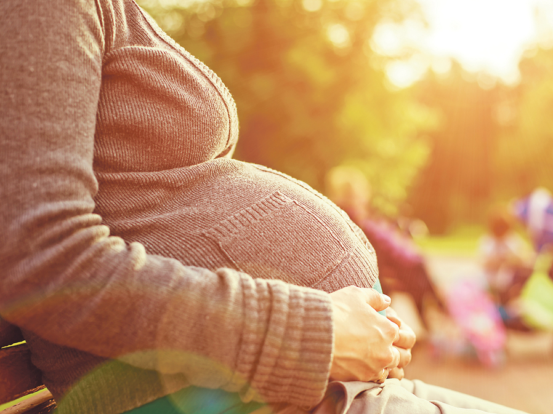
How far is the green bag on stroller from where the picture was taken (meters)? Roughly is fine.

3.6

